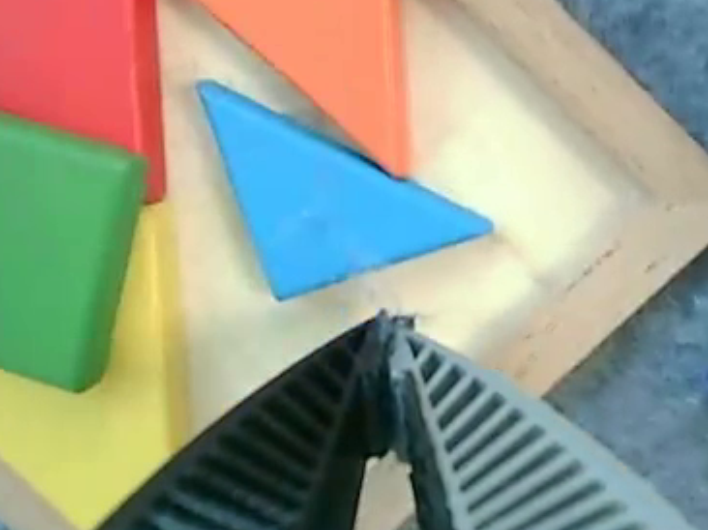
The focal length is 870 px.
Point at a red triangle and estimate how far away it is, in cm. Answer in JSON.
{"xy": [14, 0], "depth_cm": 12.4}
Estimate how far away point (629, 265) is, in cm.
12.3
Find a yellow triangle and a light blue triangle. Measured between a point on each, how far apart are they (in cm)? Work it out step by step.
Yellow triangle: at (53, 420), depth ≈ 13.4 cm
Light blue triangle: at (320, 206), depth ≈ 12.6 cm
Difference across the image ≈ 5.3 cm
Depth difference = 13.4 − 12.6 = 0.8 cm
Straight-line distance = √(difference across the image² + depth difference²) = √(5.3² + 0.8²) = 5.4 cm
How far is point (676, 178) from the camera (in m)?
0.121
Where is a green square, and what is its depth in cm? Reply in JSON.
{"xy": [2, 235], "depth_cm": 12.2}
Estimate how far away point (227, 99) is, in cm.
12.5
